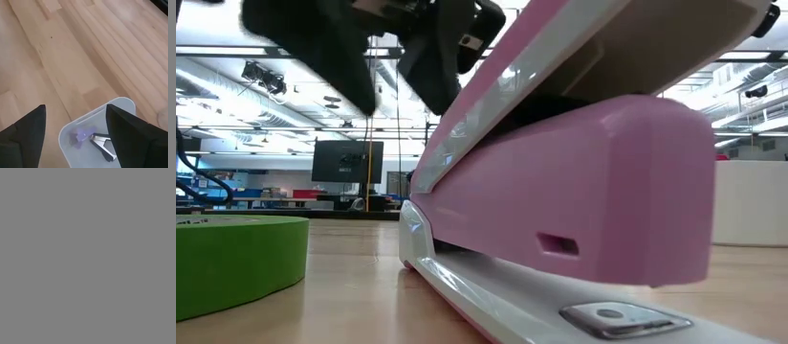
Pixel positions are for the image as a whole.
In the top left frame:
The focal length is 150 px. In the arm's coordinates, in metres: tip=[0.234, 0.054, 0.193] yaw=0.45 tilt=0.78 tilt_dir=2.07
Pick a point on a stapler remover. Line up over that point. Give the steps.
Stapler remover: pixel (99, 140)
Spot straight below the gripper: (73, 135)
Gap right in the picture: about 0.049 m
Gap up in the picture: about -0.006 m
Picture right, in the arm's axes = (cos(yaw), sin(yaw)) = (cos(0.45), sin(0.45)) = (0.900, 0.435)
Picture up, in the arm's axes = (-sin(yaw), cos(yaw)) = (-0.435, 0.900)
Move = gap right * picture right + gap up * picture up = 0.049 * (0.900, 0.435) + (-0.006) * (-0.435, 0.900) = (0.047, 0.016) m
Target = tip + move = (0.234, 0.054) + (0.047, 0.016) = (0.281, 0.070) m
Length of the move = sqrt(0.047^2 + 0.016^2) = 0.050 m
Lined up already (within 0.02 m)? 0.050 >= 0.02, so no
